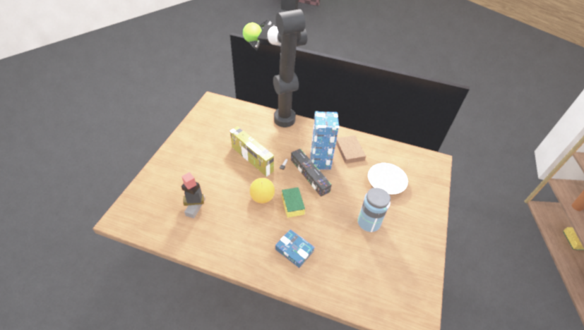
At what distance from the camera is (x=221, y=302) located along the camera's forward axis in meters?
1.576

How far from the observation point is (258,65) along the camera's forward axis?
1.715 metres

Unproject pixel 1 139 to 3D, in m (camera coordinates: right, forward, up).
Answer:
(-1.725, 2.150, 0.153)

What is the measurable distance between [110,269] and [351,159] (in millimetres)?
1204

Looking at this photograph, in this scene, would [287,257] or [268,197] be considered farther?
[268,197]

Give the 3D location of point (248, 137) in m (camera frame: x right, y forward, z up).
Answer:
(-0.154, 1.268, 0.095)

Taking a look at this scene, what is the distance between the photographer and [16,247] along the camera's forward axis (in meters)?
1.705

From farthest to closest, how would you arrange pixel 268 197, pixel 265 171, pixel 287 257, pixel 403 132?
1. pixel 403 132
2. pixel 265 171
3. pixel 268 197
4. pixel 287 257

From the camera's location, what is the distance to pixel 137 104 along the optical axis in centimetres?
240.4

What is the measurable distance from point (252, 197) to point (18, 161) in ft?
5.482

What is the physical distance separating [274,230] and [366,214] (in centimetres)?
28.7

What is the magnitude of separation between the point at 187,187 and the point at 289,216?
330 millimetres

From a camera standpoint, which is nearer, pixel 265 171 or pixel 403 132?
pixel 265 171

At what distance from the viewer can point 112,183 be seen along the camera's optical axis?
6.464 feet

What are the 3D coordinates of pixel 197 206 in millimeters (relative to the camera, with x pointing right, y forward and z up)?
(-300, 1146, -131)

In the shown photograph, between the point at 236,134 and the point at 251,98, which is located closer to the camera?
the point at 236,134

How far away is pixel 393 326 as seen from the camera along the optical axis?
0.953m

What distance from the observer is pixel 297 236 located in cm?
108.3

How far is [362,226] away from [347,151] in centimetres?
31.6

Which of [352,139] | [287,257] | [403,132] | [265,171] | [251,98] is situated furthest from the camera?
[251,98]

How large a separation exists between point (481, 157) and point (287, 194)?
158.1 centimetres

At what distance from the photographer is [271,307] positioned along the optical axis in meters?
1.569

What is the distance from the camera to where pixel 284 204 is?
46.47 inches
